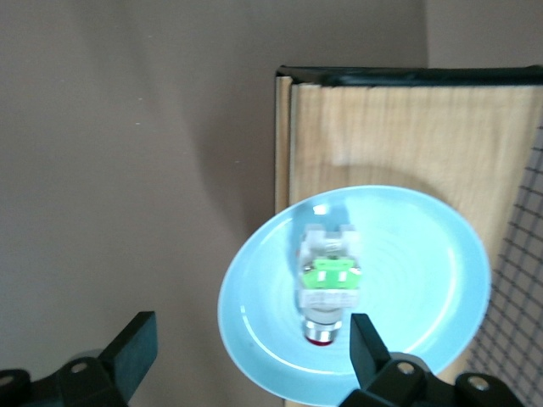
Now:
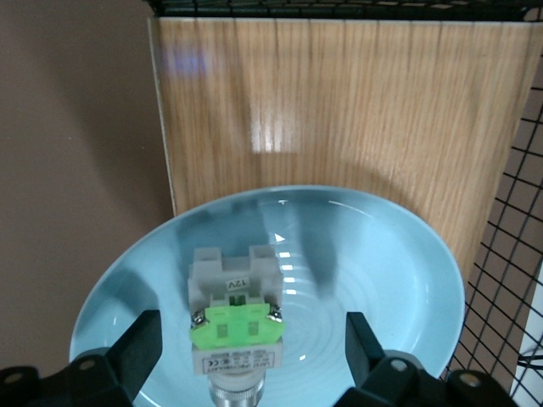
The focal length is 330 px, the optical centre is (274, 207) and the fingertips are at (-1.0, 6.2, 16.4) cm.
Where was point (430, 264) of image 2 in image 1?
[464, 248]
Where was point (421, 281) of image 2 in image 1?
[456, 262]
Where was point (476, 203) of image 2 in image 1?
[499, 207]
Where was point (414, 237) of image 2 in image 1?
[453, 229]
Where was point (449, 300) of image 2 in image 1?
[478, 278]
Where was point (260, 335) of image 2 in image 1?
[346, 282]
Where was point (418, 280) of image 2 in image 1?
[454, 260]
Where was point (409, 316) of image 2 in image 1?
[447, 290]
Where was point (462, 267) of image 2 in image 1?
[490, 257]
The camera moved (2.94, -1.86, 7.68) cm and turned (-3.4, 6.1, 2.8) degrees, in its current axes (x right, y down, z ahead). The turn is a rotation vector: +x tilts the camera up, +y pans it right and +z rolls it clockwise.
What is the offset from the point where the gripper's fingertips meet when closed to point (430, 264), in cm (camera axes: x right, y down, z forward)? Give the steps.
Match in image 1: (464, 248)
Lens distortion: small
Without the rotation = (464, 248) rotated by (3.4, -6.1, -2.8) degrees = (420, 219)
Disparity in y = 219 - 264 = -45 px
Pixels from centre = 219 - 207 = 12 px
Depth = (focal length × move down - pixels from centre × move ahead) / disparity = (330 × (-1.86) - 12 × 7.68) / (-45) = (-613.8 - 92.16) / (-45) = -705.96 / (-45) = 15.7 cm
Right of the camera = (x - centre x) × depth / focal length = (430 - 274) × 15.7 / 330 = 7.4 cm
Down from the camera = (y - centre y) × depth / focal length = (264 - 207) × 15.7 / 330 = 2.7 cm
Offset = (right, down, depth) - fingertips = (7.4, 2.7, 15.7) - (-1.0, 6.2, 16.4) = (8.4, -3.5, -0.7) cm
Between the fingers? no
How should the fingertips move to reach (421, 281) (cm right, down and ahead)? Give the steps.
Match in image 1: (456, 262)
Lens distortion: small
Without the rotation = (456, 262) rotated by (3.4, -6.1, -2.8) degrees = (413, 232)
Disparity in y = 232 - 281 = -49 px
Pixels from centre = 232 - 207 = 25 px
Depth = (focal length × move down - pixels from centre × move ahead) / disparity = (330 × (-1.86) - 25 × 7.68) / (-49) = (-613.8 - 192) / (-49) = -805.8 / (-49) = 16.4 cm
Right of the camera ≈ 7.4 cm
Down from the camera ≈ 3.8 cm
Offset = (right, down, depth) - fingertips = (7.4, 3.8, 16.4) - (-1.0, 6.2, 16.4) = (8.4, -2.4, 0.0) cm
Between the fingers? no
